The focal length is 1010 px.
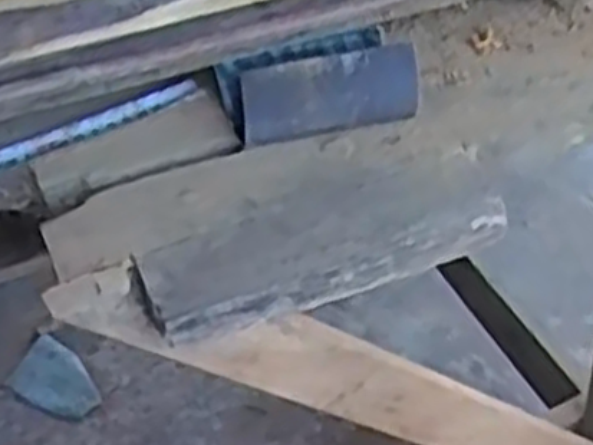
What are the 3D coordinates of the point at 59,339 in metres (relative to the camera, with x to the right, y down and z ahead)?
(-0.309, 0.153, 1.331)

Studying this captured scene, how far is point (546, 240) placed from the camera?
1.479m

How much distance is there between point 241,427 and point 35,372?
28.9 cm

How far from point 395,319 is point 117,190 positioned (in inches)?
33.32

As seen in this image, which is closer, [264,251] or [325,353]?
[264,251]

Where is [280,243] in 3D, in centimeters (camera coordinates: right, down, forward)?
(-0.8, 1.1, 51.3)

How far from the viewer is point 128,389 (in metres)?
1.249

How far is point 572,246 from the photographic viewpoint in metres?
1.500

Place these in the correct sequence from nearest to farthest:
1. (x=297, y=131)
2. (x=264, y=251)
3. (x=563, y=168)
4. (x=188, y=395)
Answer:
(x=264, y=251) < (x=297, y=131) < (x=188, y=395) < (x=563, y=168)

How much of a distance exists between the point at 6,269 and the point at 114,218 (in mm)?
623

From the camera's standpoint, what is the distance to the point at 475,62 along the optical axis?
63.3 centimetres

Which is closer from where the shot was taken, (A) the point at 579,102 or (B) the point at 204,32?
(B) the point at 204,32

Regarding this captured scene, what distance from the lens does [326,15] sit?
56.6 cm

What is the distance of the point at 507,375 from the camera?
125.0cm

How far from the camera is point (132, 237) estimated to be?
0.520m

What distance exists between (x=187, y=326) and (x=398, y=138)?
174 mm

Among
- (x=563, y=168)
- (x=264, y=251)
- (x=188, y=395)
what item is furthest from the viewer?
(x=563, y=168)

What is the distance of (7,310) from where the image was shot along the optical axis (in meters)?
1.269

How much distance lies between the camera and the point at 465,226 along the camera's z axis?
1.724 feet

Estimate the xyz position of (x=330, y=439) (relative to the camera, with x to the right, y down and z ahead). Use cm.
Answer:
(4.0, 25.4, 118.7)

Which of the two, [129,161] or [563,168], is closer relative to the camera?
[129,161]

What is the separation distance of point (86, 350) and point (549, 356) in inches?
23.73

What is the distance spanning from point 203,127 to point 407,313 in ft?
2.644
